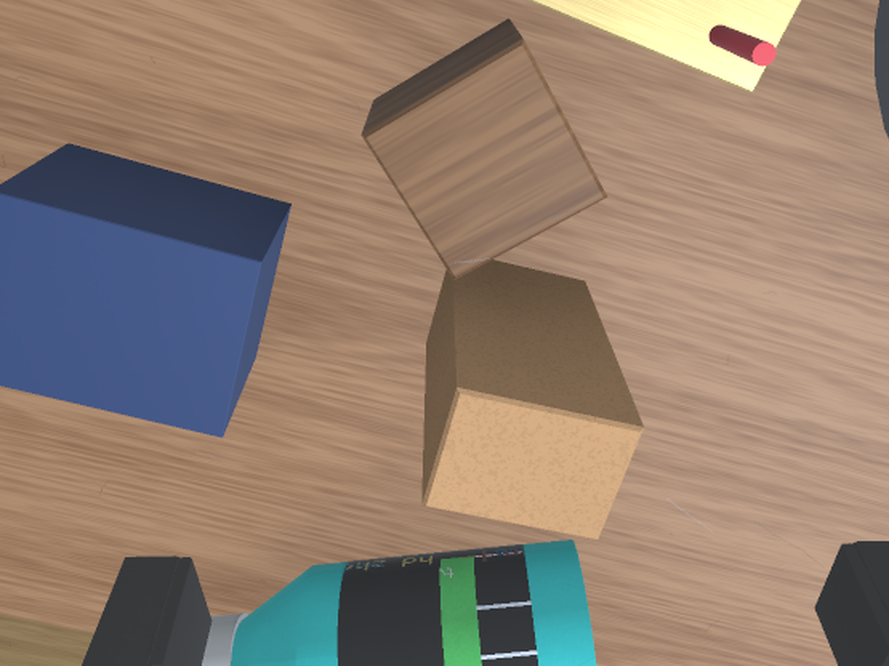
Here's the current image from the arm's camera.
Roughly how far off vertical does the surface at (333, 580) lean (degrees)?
about 9 degrees
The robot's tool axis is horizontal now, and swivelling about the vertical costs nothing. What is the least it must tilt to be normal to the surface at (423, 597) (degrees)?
about 13 degrees
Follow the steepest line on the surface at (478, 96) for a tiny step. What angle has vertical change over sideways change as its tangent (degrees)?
about 0 degrees
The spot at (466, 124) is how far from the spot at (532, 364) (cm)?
about 5.2 centimetres
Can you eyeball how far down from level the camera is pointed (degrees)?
about 63 degrees
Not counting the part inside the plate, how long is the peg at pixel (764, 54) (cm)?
about 2.8 centimetres
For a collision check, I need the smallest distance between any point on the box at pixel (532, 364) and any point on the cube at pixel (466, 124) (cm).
about 0.7 centimetres
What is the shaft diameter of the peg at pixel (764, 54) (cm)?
about 0.4 centimetres
